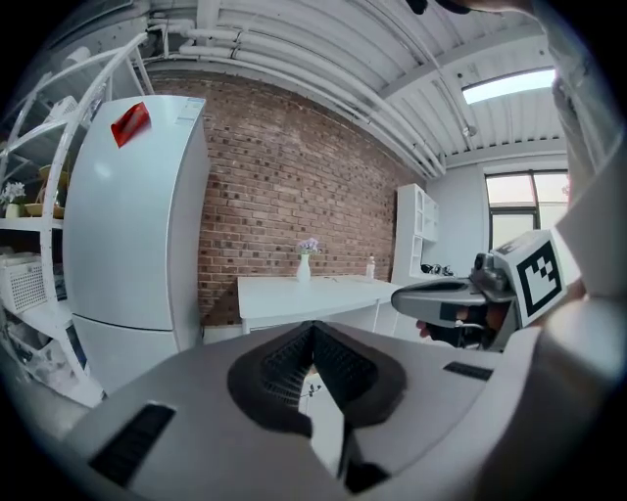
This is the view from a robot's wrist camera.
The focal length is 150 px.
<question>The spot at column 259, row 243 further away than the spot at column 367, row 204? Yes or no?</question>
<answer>No</answer>
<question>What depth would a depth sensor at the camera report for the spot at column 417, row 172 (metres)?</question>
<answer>2.24m</answer>
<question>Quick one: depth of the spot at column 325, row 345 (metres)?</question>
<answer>0.08m</answer>
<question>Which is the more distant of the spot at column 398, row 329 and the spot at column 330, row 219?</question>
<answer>The spot at column 398, row 329</answer>
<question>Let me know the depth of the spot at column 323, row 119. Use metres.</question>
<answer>1.23m</answer>
